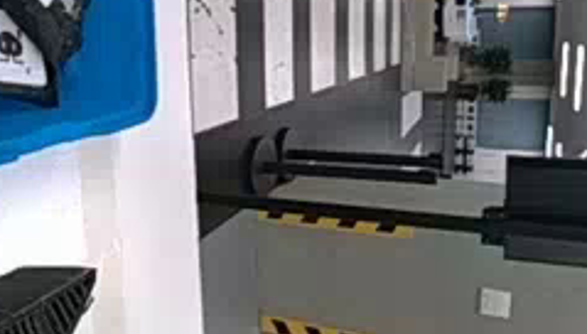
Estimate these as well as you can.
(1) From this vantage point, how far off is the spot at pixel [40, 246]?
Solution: 47.5 cm.
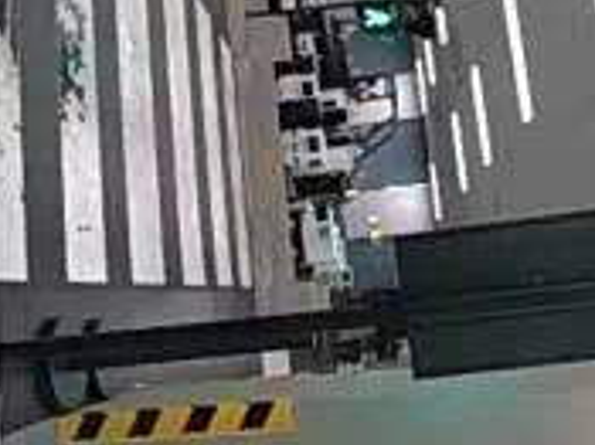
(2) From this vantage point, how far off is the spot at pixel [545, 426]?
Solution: 232.2 cm.
